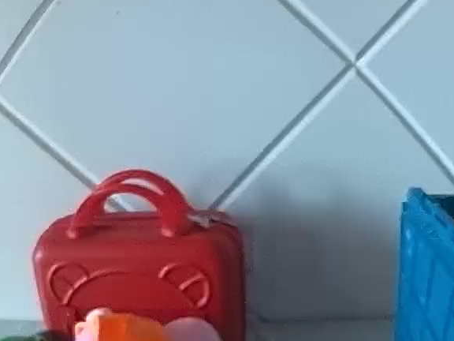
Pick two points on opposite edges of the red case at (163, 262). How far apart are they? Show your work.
True size ~ 29.0 cm
Opposite edges: (39, 237), (243, 279)
Apparent size = sqrt((243 - 39)**2 + (279 - 237)**2) = 208 px
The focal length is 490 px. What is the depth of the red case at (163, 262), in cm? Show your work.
Depth = focal length * true size / apparent size = 490 * 29.0 / 208 = 68.3 cm
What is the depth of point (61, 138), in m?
0.768
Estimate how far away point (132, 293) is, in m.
0.640
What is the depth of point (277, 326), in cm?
83.0
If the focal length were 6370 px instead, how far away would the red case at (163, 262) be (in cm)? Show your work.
Depth = focal length * true size / apparent size = 6370 * 29.0 / 208 = 888.1 cm
